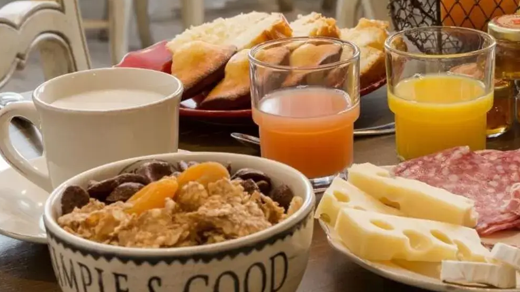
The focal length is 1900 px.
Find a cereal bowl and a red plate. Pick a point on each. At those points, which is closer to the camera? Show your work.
Cereal bowl: pixel (184, 274), depth ~ 110.0 cm
Red plate: pixel (244, 112), depth ~ 146.5 cm
Compare the depths: 110.0 < 146.5
Closer: cereal bowl
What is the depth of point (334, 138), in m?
1.376
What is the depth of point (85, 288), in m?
1.116
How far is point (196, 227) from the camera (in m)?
1.128
